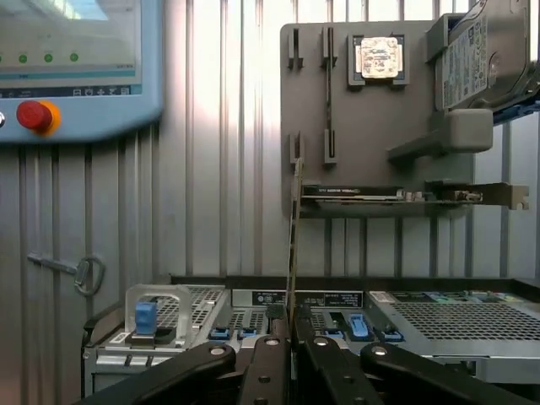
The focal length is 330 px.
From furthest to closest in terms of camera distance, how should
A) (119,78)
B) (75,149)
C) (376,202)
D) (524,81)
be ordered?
(75,149)
(119,78)
(376,202)
(524,81)

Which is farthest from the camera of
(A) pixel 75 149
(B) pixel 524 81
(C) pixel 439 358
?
(A) pixel 75 149

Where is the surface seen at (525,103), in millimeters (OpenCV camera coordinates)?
(181, -73, 233)

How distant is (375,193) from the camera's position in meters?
0.29

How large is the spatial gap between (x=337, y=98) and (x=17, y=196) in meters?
0.39

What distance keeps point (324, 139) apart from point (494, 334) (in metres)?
0.23

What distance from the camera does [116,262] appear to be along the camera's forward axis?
15.02 inches

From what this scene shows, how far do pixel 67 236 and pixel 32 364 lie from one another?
157mm

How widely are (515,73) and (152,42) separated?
1.075ft

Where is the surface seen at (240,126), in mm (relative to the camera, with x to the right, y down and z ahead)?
(-32, -91, 376)

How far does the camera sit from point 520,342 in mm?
229

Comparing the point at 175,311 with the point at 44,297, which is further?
the point at 44,297

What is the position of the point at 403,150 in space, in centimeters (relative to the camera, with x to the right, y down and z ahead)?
(13.0, -5.4, 32.0)

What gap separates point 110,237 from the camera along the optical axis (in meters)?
0.38

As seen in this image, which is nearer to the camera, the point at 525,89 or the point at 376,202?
the point at 525,89

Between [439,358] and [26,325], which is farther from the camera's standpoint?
[26,325]

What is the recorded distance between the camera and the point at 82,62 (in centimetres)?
34.9

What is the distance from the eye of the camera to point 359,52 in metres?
0.35

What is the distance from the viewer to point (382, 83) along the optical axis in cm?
36.2

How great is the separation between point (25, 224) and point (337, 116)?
14.94 inches

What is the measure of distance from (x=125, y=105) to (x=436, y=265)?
38.0 cm

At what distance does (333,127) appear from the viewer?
0.37m

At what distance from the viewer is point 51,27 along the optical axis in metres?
0.35
